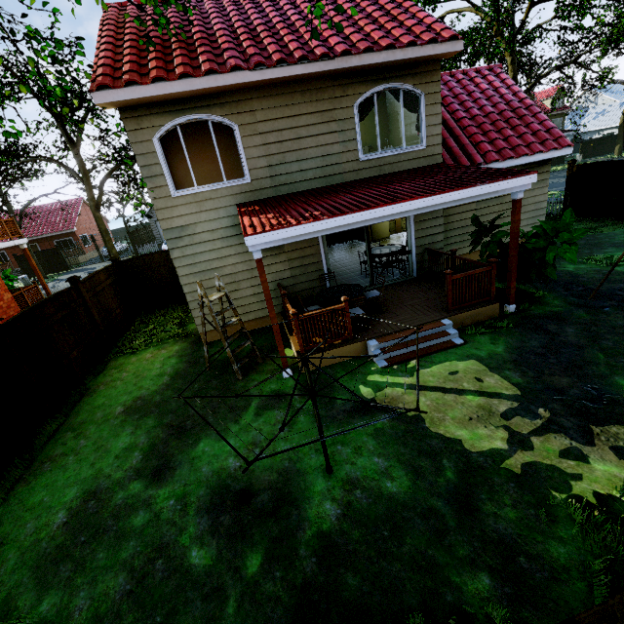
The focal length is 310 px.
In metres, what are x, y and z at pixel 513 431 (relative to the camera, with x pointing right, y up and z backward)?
(2.93, -1.74, -4.54)

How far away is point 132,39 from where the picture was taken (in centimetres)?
753

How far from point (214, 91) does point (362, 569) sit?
9113mm

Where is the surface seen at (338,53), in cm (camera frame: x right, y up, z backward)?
(61, 591, -712)

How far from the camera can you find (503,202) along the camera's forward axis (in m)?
11.1

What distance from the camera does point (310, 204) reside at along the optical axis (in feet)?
22.4

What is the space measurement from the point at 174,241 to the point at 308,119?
15.3ft

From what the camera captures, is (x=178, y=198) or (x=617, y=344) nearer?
(x=617, y=344)

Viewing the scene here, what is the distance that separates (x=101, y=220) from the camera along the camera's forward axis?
19.7 meters

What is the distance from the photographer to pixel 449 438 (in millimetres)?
4629

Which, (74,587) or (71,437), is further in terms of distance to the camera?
(71,437)

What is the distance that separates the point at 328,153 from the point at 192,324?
23.2ft

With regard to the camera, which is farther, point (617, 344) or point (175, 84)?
point (175, 84)

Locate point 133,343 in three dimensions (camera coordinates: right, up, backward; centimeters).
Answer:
(-591, -105, -1031)

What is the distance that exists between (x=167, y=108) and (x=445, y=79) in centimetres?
1039

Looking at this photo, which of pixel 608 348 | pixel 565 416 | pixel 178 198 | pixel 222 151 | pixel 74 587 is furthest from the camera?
pixel 222 151

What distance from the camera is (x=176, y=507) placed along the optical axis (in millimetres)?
4395

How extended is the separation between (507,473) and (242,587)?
343cm

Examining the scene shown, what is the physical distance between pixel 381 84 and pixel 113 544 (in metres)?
10.6

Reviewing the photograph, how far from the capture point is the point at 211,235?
8320 millimetres

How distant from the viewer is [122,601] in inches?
136

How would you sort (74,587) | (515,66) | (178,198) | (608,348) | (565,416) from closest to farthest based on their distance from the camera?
(74,587) < (565,416) < (608,348) < (178,198) < (515,66)

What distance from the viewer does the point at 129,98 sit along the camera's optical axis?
6.59 meters
